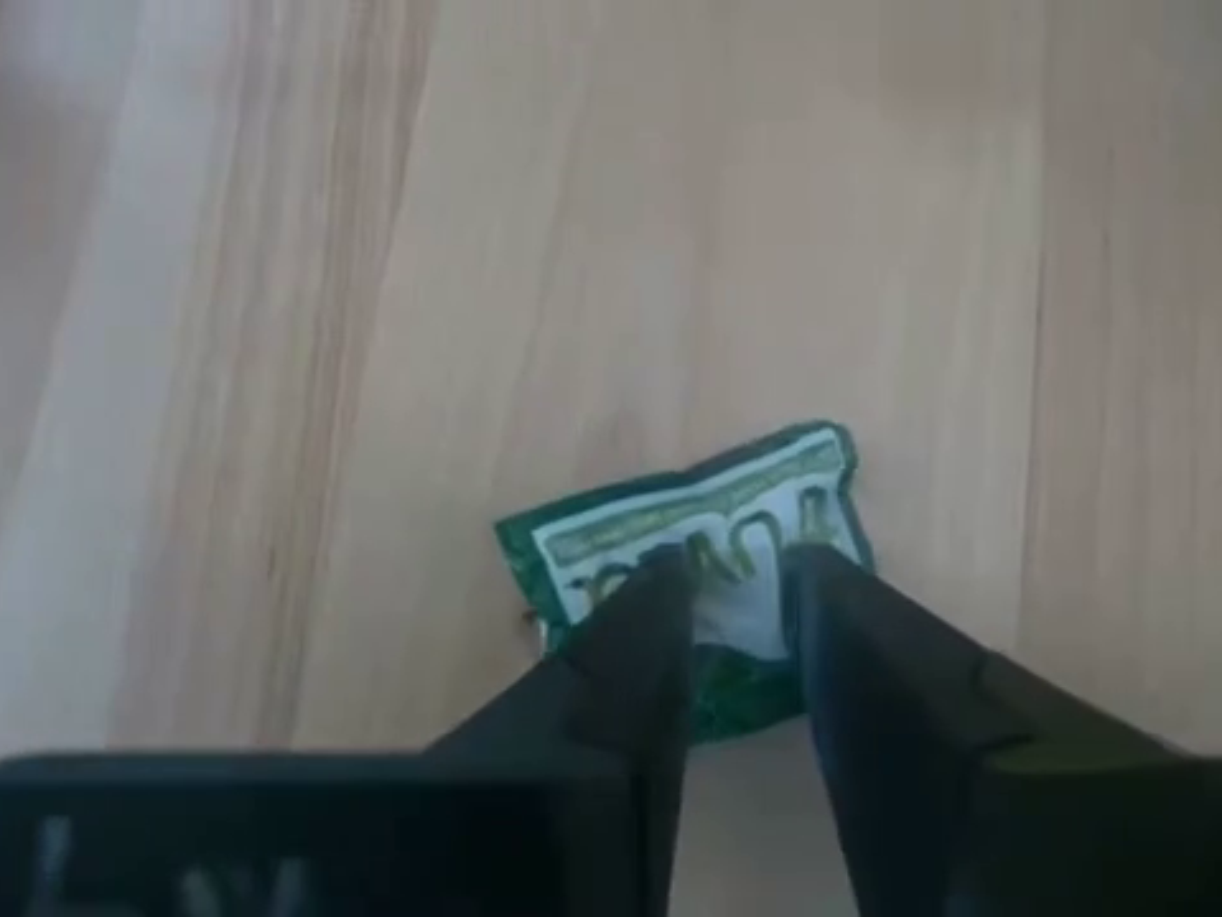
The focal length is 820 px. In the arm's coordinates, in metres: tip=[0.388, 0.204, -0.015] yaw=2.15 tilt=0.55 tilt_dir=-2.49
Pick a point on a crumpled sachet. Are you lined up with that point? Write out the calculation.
Crumpled sachet: pixel (744, 597)
Where the gripper would land: (753, 598)
Offset right in the image ≈ -0.001 m
Offset up in the image ≈ 0.000 m
Image right, in the arm's axes = (cos(yaw), sin(yaw)) = (cos(2.15), sin(2.15)) = (-0.547, 0.837)
Image up, in the arm's axes = (-sin(yaw), cos(yaw)) = (-0.837, -0.547)
Move = offset right * image right + offset up * image up = -0.001 * (-0.547, 0.837) + 0.000 * (-0.837, -0.547) = (0.001, -0.001) m
Target = tip + move = (0.388, 0.204) + (0.001, -0.001) = (0.389, 0.203) m
Distance to move = sqrt(0.001^2 + (-0.001)^2) = 0.001 m
Lined up (within 0.02 m)? 0.001 < 0.02, so yes
